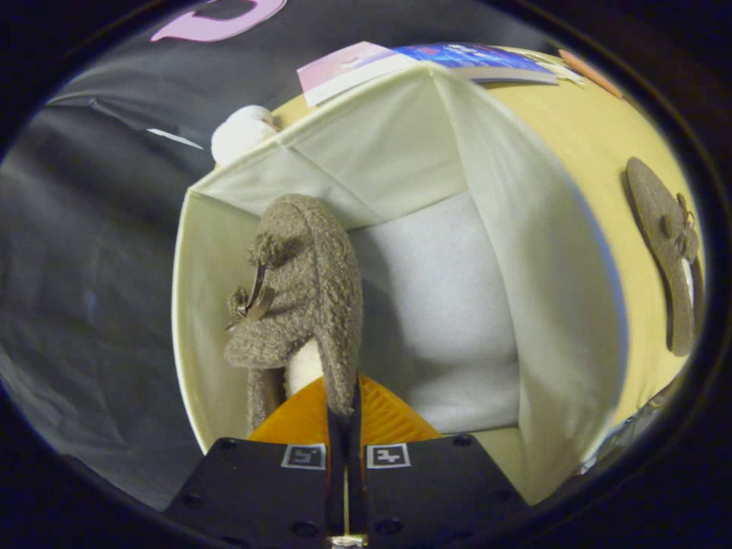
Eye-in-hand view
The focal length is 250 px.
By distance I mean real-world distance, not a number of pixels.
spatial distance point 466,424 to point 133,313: 0.67 m
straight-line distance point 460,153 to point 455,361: 0.19 m
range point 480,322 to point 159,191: 0.80 m
